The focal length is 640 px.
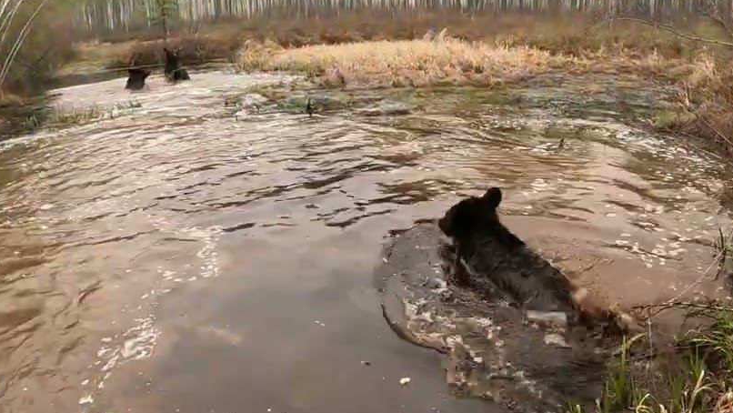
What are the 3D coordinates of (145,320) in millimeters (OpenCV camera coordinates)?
(-1727, 907, 5241)

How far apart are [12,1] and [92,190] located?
16.4 metres

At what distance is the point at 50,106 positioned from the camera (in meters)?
18.7

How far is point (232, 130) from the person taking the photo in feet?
44.6

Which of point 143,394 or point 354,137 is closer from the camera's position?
point 143,394

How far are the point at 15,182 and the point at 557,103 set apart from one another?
39.0 feet

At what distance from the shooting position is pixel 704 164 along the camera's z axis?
369 inches

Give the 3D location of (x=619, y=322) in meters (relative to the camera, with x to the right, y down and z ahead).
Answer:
(1.77, 0.81, 4.30)

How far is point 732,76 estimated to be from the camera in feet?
36.4

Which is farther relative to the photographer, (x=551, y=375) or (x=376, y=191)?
(x=376, y=191)

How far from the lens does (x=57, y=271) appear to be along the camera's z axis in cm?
636

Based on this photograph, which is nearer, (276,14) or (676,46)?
(676,46)

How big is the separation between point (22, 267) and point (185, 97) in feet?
42.7

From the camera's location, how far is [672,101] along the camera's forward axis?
49.1 ft

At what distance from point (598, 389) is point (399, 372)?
50.5 inches

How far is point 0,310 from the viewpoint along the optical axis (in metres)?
5.57

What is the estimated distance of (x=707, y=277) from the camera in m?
5.16

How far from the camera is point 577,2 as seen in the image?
47977 mm

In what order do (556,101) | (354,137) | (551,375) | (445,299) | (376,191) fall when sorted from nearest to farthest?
(551,375)
(445,299)
(376,191)
(354,137)
(556,101)

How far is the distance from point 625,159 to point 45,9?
79.1 ft

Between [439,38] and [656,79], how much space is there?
799 centimetres

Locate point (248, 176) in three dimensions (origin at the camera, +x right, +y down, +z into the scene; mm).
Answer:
(-1713, -445, 9706)

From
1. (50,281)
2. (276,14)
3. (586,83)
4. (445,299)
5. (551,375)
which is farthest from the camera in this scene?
(276,14)
